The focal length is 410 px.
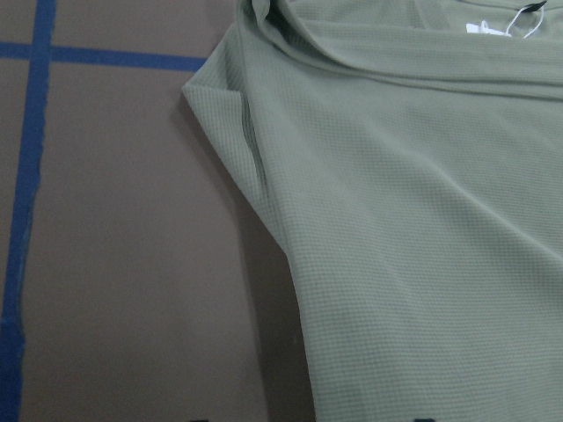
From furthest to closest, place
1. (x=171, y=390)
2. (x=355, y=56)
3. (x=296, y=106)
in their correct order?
(x=355, y=56), (x=296, y=106), (x=171, y=390)

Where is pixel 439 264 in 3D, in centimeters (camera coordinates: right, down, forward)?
(8.6, 2.8, 22.4)

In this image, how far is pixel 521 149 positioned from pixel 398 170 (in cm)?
9.5

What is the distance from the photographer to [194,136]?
213mm

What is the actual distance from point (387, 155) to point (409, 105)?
41 millimetres

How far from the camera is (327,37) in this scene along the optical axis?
0.254 meters

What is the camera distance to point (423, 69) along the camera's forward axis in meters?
0.268

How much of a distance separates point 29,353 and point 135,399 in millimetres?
47

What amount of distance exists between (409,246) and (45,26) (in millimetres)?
225

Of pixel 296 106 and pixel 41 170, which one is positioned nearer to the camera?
pixel 41 170

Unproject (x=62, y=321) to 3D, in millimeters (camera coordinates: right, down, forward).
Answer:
(-92, 45, 171)

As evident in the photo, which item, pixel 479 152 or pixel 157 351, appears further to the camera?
pixel 479 152

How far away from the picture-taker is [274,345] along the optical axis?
18.9 centimetres

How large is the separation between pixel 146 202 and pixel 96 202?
0.073ft

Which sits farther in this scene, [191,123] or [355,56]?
[355,56]

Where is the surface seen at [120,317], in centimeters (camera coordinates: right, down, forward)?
(-7.0, 4.5, 17.7)

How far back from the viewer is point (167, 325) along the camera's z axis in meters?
0.180

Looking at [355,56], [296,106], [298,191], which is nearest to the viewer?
[298,191]

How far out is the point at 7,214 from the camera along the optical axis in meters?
0.178

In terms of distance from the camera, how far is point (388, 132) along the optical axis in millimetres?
244

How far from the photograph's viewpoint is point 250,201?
205 mm

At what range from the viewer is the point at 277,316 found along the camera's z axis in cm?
19.4
